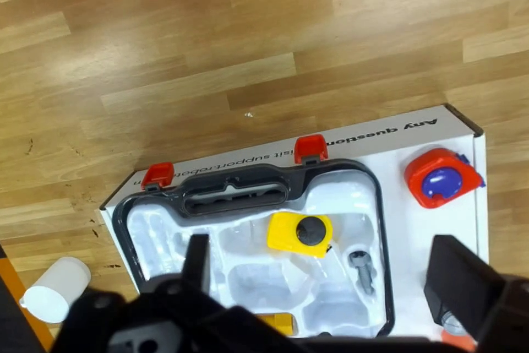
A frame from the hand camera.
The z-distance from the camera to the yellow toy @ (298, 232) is forty-one centimetres.
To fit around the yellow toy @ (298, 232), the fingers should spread four centimetres.
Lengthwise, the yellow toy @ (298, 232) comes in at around six centimetres.
